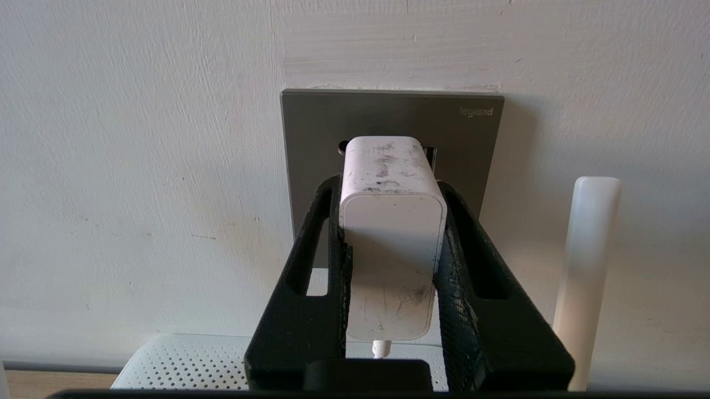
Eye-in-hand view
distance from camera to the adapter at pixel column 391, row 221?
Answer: ~101 millimeters.
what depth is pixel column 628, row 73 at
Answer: ~142 millimeters.
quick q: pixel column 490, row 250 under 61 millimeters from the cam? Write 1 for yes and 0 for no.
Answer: 0
